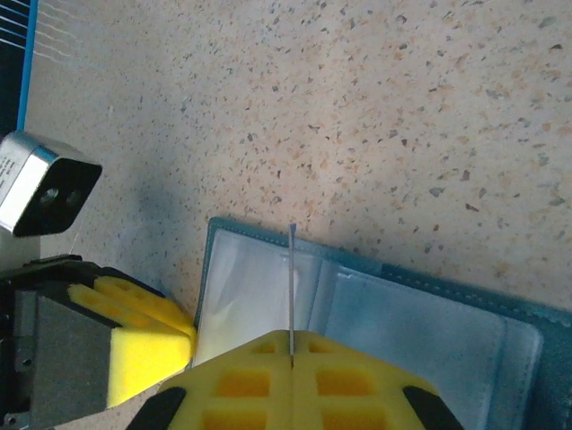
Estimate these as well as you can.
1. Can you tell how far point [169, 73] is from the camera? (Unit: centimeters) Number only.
24.0
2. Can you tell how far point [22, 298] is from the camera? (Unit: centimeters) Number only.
14.9
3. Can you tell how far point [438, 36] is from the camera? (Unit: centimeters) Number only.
11.7
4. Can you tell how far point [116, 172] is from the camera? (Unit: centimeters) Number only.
28.5
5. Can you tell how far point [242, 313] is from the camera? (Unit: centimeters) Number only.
15.7
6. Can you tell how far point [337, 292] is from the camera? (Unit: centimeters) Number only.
13.2
